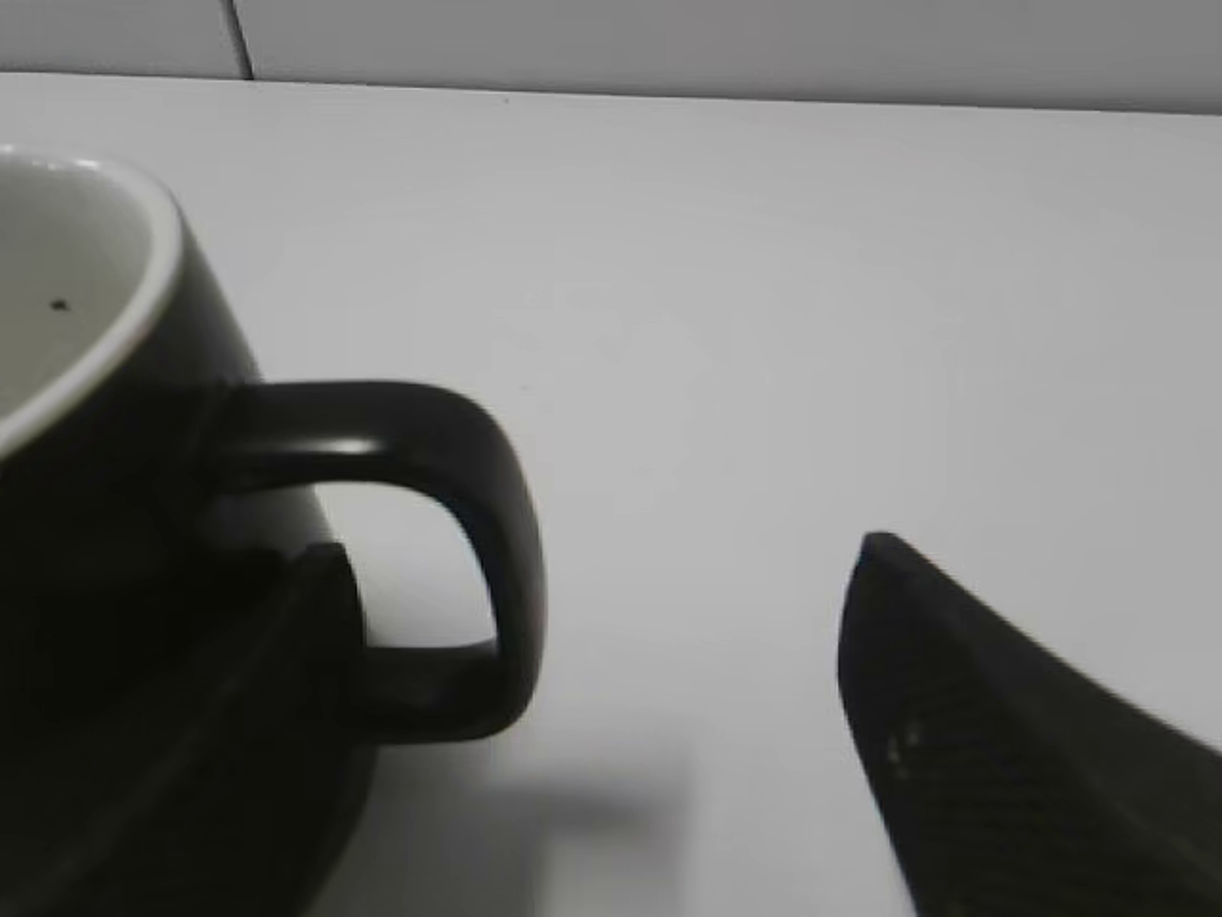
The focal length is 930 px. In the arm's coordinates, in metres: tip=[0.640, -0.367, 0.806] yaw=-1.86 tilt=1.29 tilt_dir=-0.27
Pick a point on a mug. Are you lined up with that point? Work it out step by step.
Mug: pixel (113, 440)
Where the gripper would land if lowered straight down: (622, 778)
Gap right in the image: about -0.038 m
Gap up in the image: about -0.015 m (as if seen from straight overhead; perspective puts the point's pixel above the landing spot)
Image right, in the arm's axes = (cos(yaw), sin(yaw)) = (cos(-1.86), sin(-1.86)) = (-0.285, -0.958)
Image up, in the arm's axes = (-sin(yaw), cos(yaw)) = (0.958, -0.285)
Move = gap right * image right + gap up * image up = -0.038 * (-0.285, -0.958) + (-0.015) * (0.958, -0.285) = (-0.004, 0.041) m
Goal = tip + move = (0.640, -0.367) + (-0.004, 0.041) = (0.636, -0.326) m
Distance to move = sqrt((-0.004)^2 + 0.041^2) = 0.041 m
Lined up (within 0.02 m)? 0.041 >= 0.02, so no
